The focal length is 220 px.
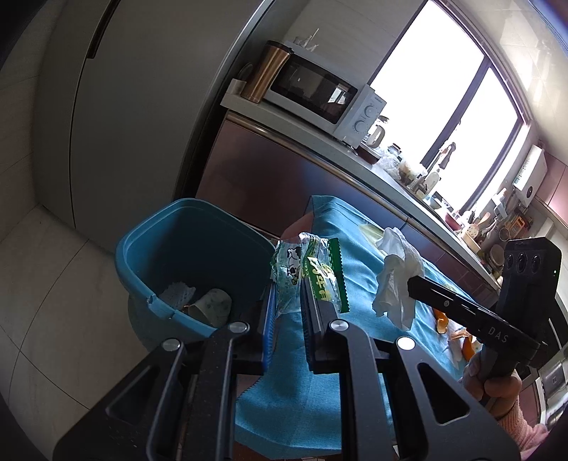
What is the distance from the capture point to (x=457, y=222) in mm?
1185

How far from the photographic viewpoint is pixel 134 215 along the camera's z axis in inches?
24.97

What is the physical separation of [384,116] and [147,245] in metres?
1.158

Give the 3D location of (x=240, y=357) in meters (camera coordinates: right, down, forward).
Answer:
(-0.016, 0.045, 0.067)

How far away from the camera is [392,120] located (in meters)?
1.131

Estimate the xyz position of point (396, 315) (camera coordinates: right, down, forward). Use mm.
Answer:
(93, 73, 158)

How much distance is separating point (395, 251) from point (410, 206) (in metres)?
0.654

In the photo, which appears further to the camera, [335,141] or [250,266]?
[335,141]

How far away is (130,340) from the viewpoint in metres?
0.594

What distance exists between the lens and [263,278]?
1.160 feet

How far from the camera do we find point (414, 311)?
0.516 ft

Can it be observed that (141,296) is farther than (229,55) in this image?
No

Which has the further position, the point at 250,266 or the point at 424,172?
the point at 424,172

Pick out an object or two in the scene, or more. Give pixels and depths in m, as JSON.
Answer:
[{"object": "blue bin", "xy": [149, 262], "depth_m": 0.294}, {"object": "wrapper", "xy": [305, 270], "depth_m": 0.125}]

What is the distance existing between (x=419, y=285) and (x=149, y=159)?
67.9cm

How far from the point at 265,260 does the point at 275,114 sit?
426 millimetres

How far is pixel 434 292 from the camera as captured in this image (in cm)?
14.4

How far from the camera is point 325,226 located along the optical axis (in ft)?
1.260
